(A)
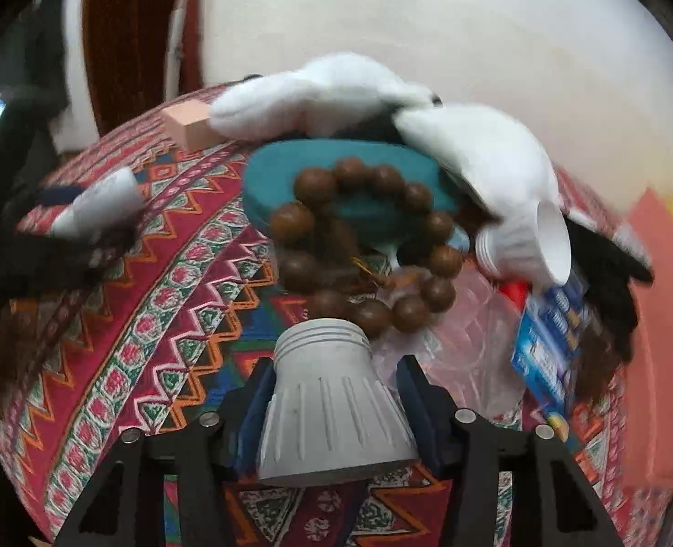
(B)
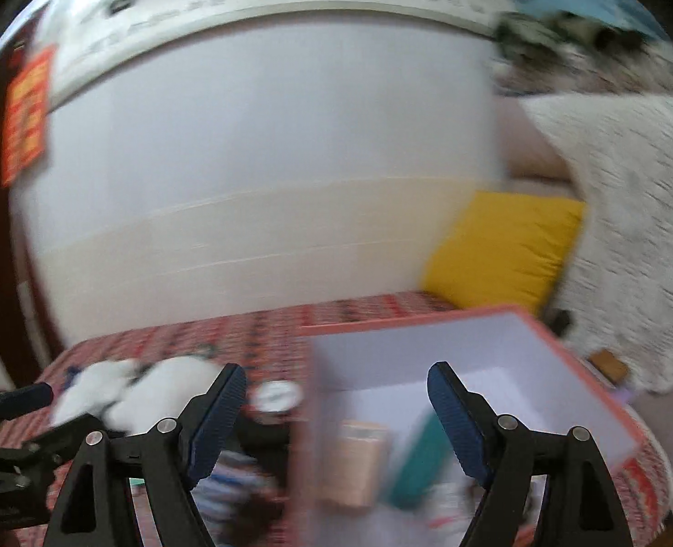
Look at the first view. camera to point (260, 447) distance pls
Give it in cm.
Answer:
7.6 centimeters.
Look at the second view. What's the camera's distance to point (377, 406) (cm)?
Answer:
38.3 centimeters.
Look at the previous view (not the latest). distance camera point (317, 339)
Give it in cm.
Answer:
10.4 centimeters.
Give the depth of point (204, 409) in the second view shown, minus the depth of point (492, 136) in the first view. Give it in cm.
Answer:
-10.9 centimeters.
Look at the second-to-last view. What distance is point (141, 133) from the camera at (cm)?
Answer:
35.1 centimeters.
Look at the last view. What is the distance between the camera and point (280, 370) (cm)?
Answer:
50.3 centimeters.
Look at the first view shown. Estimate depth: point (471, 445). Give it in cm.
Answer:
5.9 centimeters.
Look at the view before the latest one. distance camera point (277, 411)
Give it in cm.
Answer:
8.4 centimeters.
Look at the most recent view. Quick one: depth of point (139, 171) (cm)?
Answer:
63.5 centimeters.
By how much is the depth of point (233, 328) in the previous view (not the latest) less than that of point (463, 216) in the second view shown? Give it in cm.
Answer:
64.3 centimeters.
